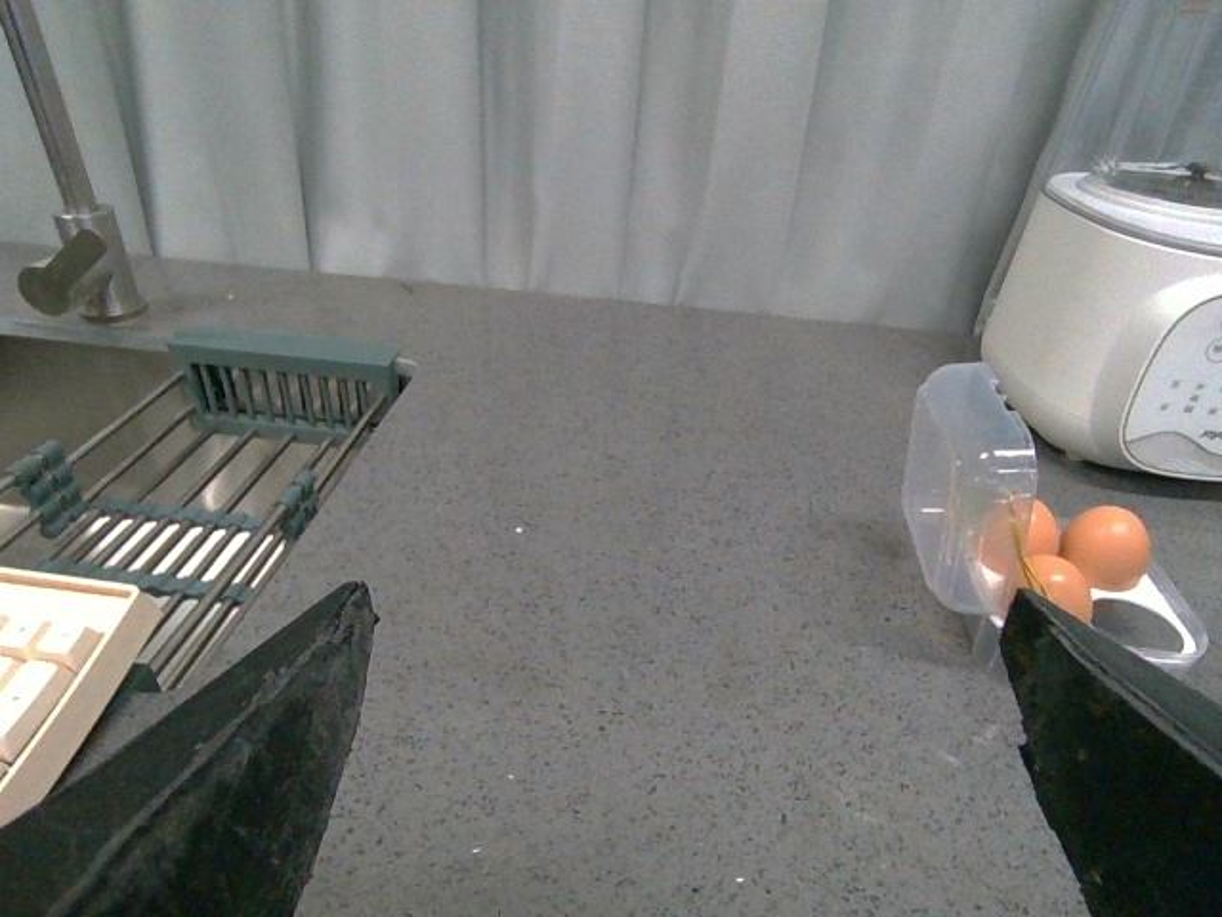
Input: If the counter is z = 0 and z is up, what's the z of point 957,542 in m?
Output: Approximately 0.069 meters
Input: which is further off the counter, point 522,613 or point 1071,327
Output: Point 1071,327
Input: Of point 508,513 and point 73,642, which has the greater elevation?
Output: Point 73,642
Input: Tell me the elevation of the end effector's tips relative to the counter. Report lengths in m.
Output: Approximately 0.202 meters
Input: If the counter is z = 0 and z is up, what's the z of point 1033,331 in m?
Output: Approximately 0.077 meters
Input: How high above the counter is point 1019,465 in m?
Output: Approximately 0.123 meters
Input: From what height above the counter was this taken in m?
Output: Approximately 0.275 meters
